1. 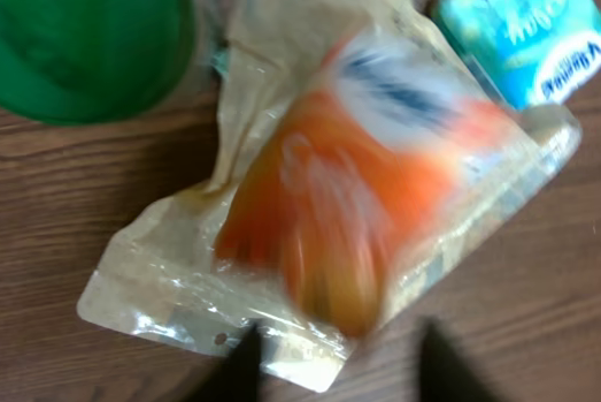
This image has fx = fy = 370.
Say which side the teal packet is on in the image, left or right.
right
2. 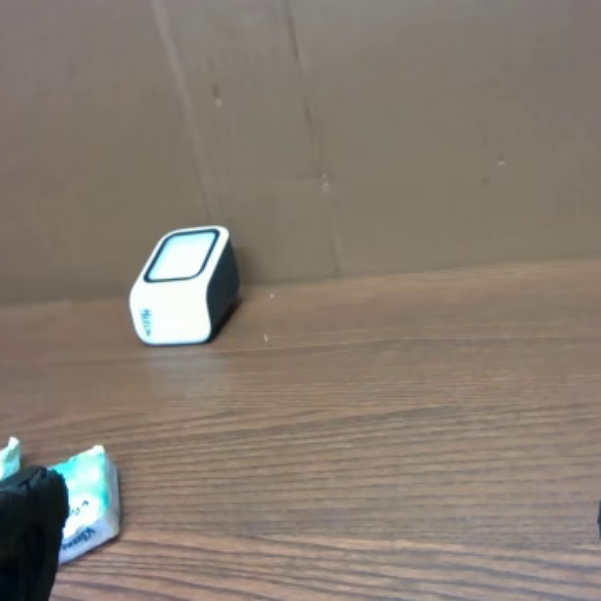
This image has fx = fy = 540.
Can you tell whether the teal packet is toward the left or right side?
left
